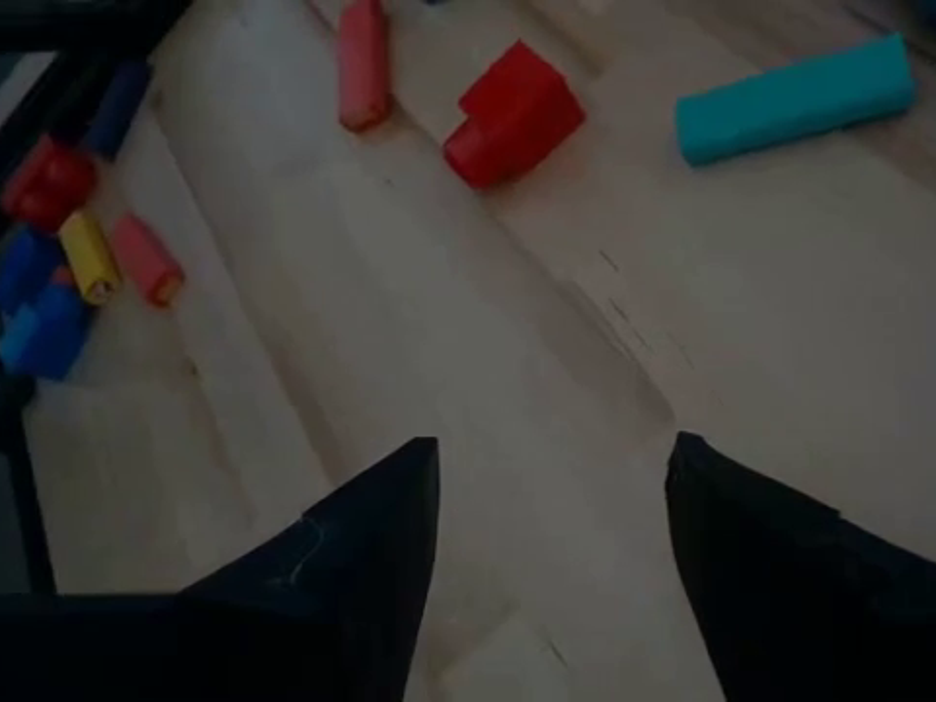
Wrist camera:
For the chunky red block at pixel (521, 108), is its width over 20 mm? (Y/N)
Y
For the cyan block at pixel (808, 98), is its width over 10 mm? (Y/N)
Y
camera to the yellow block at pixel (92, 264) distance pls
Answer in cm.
Maybe 41.2 cm.
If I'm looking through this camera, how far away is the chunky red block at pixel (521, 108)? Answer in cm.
The chunky red block at pixel (521, 108) sits about 25.8 cm away.
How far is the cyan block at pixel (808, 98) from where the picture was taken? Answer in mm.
Roughly 220 mm.
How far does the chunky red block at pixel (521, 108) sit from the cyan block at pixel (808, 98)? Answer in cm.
approx 10.6 cm
